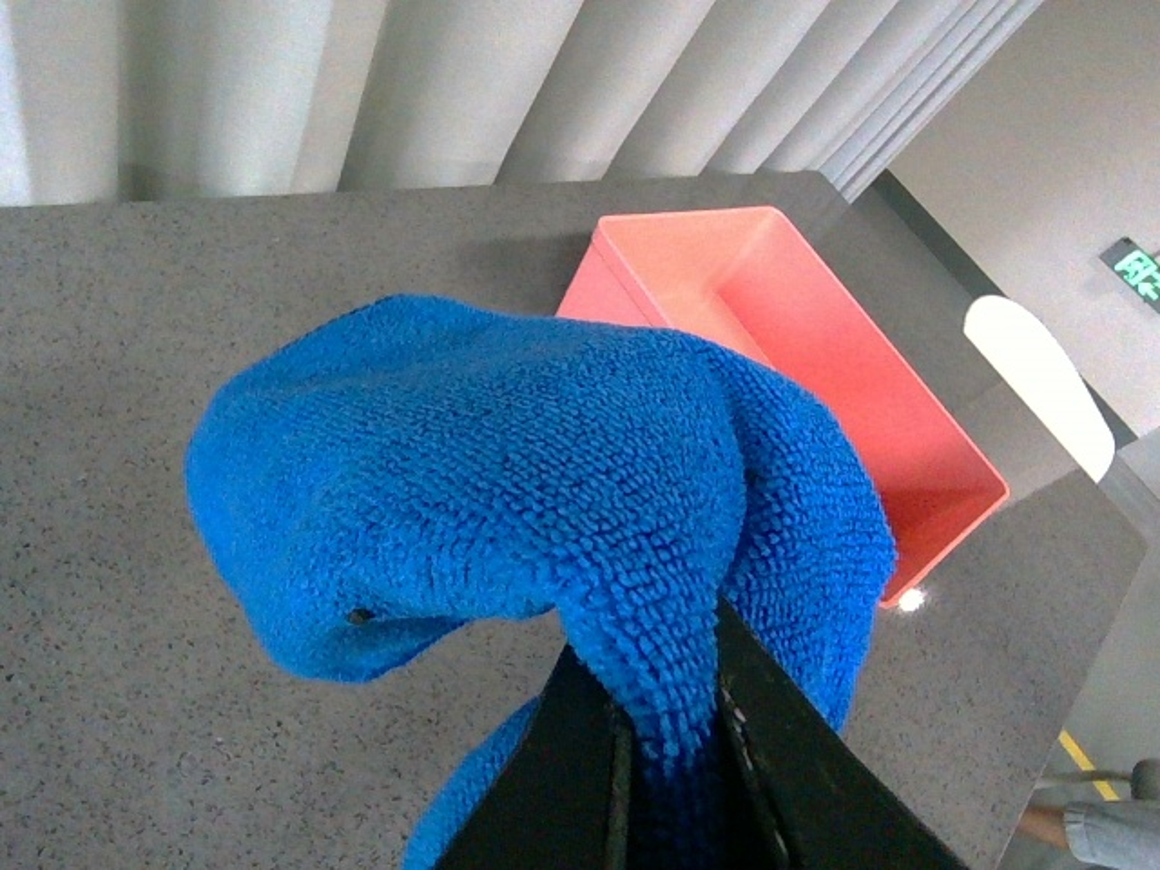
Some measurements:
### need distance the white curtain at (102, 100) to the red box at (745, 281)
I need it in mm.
519 millimeters

